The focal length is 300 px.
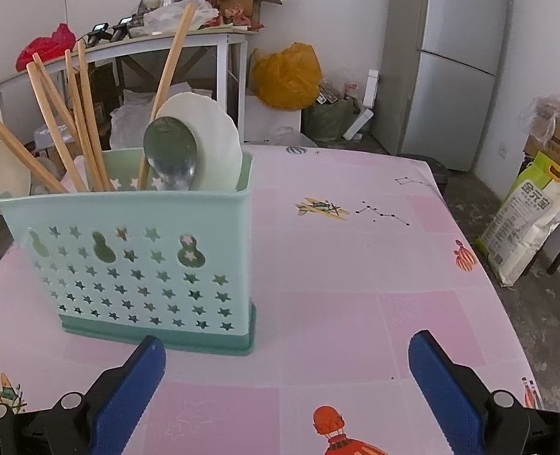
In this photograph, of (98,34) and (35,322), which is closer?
(35,322)

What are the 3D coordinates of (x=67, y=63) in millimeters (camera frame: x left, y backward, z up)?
(157, -159, 126)

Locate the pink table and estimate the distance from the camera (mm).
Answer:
(362, 303), 273 mm

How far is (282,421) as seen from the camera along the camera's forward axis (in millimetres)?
179

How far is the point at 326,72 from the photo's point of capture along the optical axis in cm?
194.0

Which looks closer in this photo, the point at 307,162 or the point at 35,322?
the point at 35,322

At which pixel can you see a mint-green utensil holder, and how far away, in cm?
(140,263), 16.6 cm

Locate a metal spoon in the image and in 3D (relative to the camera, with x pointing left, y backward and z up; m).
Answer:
[170,155], at (0.066, -0.171, 0.044)

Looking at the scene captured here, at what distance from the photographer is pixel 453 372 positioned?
0.235 feet

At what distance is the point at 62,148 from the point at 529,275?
5.047ft

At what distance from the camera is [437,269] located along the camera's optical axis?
315 millimetres

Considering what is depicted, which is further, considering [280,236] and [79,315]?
[280,236]

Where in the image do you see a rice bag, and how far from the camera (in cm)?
(529, 224), 83.9 cm

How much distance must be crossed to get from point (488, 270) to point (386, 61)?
1.534 metres

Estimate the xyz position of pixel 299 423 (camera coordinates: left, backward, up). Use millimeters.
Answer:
(-13, -178, -136)

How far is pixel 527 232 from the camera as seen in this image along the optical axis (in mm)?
833

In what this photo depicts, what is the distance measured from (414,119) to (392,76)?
0.390 metres

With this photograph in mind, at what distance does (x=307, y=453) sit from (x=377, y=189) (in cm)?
39.3

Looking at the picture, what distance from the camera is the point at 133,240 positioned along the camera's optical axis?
15.6 cm

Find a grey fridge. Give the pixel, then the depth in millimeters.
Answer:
(450, 47), 1297 millimeters

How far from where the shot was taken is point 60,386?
0.175 meters

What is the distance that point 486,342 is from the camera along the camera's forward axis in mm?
231
